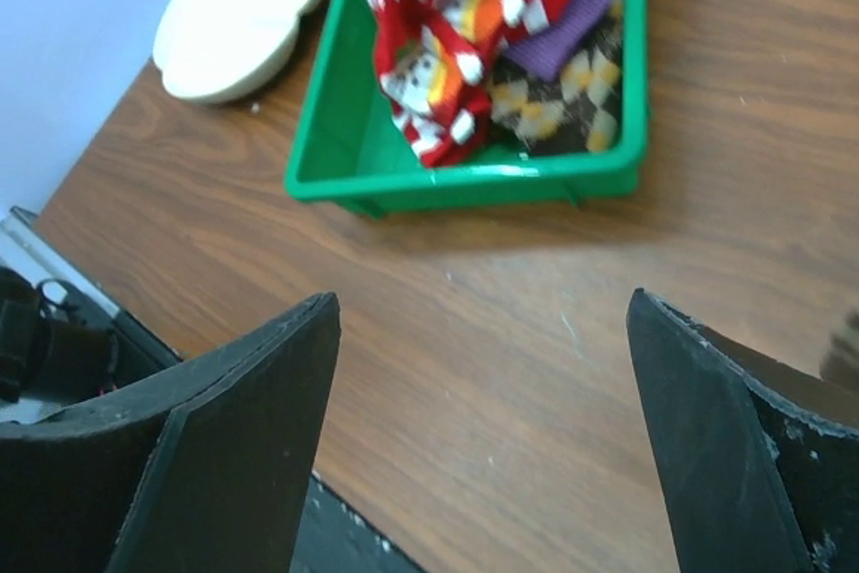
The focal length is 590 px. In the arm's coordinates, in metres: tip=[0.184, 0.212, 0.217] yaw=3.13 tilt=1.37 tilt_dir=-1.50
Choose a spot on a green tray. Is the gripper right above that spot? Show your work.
Green tray: pixel (445, 183)
Spot straight below the gripper: (633, 423)
Offset right in the image ~ -0.084 m
Offset up in the image ~ 0.135 m
Image right, in the arm's axes = (cos(yaw), sin(yaw)) = (cos(3.13), sin(3.13)) = (-1.000, 0.012)
Image up, in the arm's axes = (-sin(yaw), cos(yaw)) = (-0.012, -1.000)
Move = offset right * image right + offset up * image up = -0.084 * (-1.000, 0.012) + 0.135 * (-0.012, -1.000) = (0.082, -0.136) m
Target = tip + move = (0.184, 0.212) + (0.082, -0.136) = (0.266, 0.076) m
Distance to move = sqrt(0.082**2 + (-0.136)**2) = 0.159 m
Lined up (within 0.02 m)? 0.159 >= 0.02, so no
